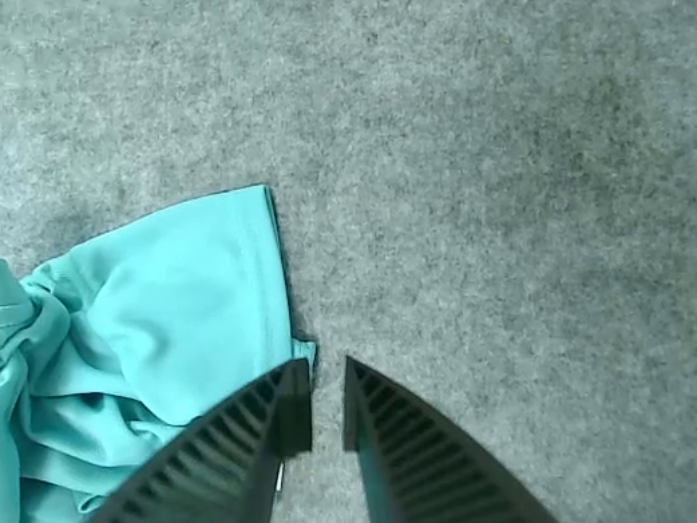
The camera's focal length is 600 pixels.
### The grey felt table at x=561, y=154 — depth? Round it. Reply in plain English.
The distance between the camera and the grey felt table at x=561, y=154 comes out to 26 cm.

### How far is the grey felt table at x=561, y=154 away from the crumpled teal shirt at x=121, y=341? Round it. Reply in plain English.
The segment joining the grey felt table at x=561, y=154 and the crumpled teal shirt at x=121, y=341 has a length of 21 cm.

### From the camera, how far is the spot at x=123, y=463? Round it. Reply in plain English.
The spot at x=123, y=463 is at a depth of 26 cm.

### Depth reading at the spot at x=581, y=146? Round it. Reply in plain English.
Relative to the camera, the spot at x=581, y=146 sits at a depth of 26 cm.

### Compute the depth of the crumpled teal shirt at x=121, y=341 in camera coordinates. Round it. Reply in plain English.
From the lens, the crumpled teal shirt at x=121, y=341 is about 26 cm away.

